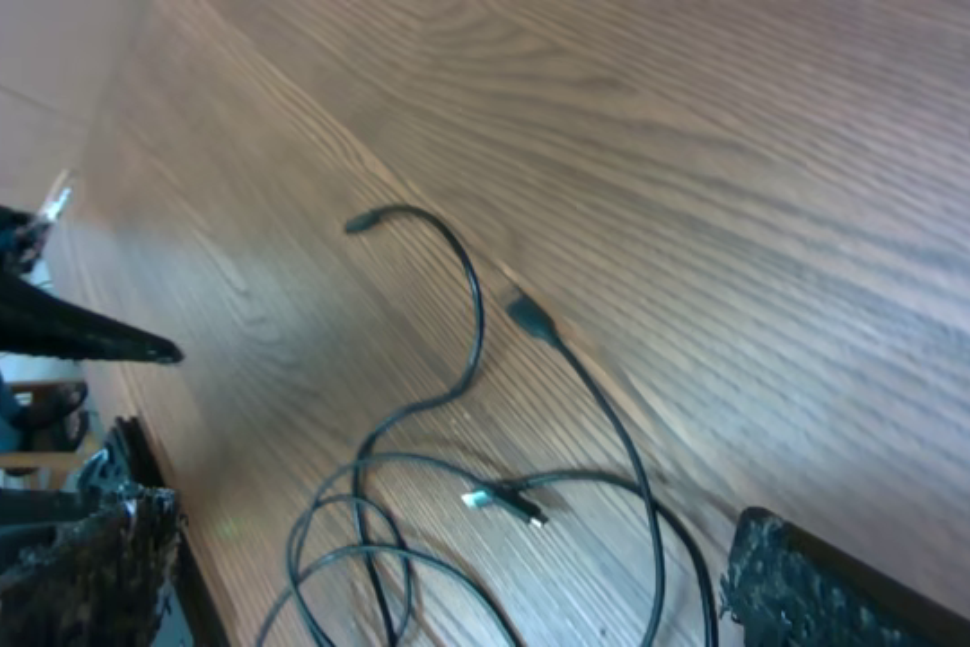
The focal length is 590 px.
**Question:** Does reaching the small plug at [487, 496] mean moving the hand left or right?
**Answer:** right

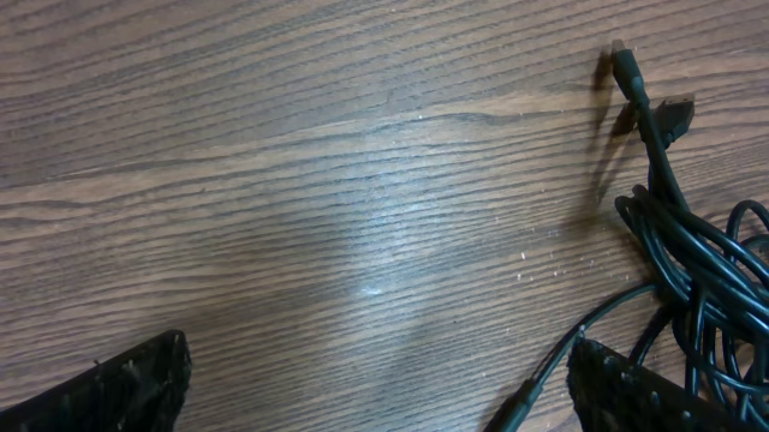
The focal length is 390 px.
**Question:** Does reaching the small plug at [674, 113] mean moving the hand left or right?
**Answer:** right

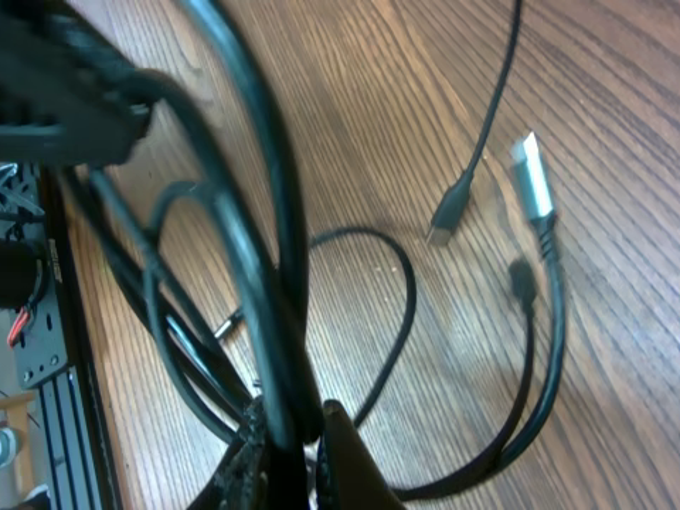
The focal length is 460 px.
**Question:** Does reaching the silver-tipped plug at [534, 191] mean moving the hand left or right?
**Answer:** right

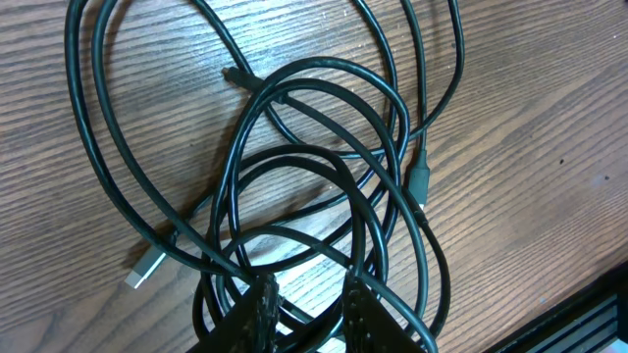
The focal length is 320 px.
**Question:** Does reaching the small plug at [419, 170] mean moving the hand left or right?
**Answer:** right

